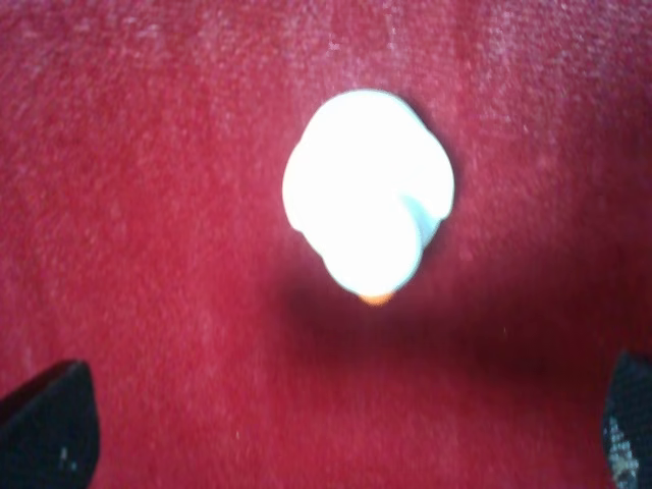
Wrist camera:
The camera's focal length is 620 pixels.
What is the distance between the camera and point (284, 356)? In cm, please. Return JSON.
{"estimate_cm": 21.1}
the camera and point (373, 171) more than 30 centimeters apart? Return JSON.
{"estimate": false}
If I'm looking through this camera, how far away is point (465, 148)? In cm, please. Return JSON.
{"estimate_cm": 18.5}
Based on this photo, what's the distance between point (257, 354) and point (178, 318)? In cm, please. Return JSON.
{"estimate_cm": 2.9}
